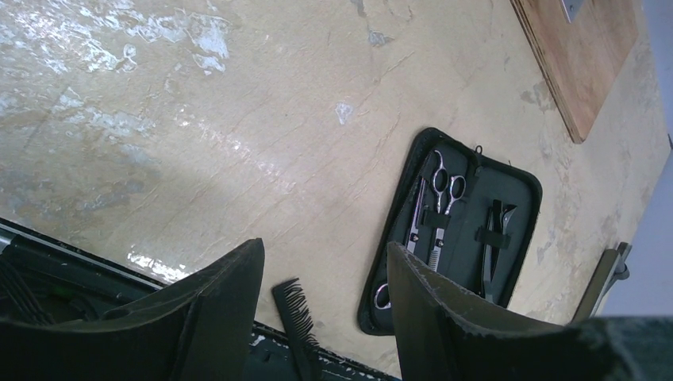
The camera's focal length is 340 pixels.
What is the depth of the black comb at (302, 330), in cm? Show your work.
Physical span ≈ 2.5 cm
Opposite edges: (286, 335), (313, 327)
Span in the image = √((313 − 286)² + (335 − 327)²) = 28 px
Distance from the camera = focal length × physical span ÷ span in the image = 340 × 2.5 ÷ 28 = 30.4 cm
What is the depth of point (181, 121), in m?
0.216
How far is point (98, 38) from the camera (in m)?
0.186
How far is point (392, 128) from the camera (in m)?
0.313
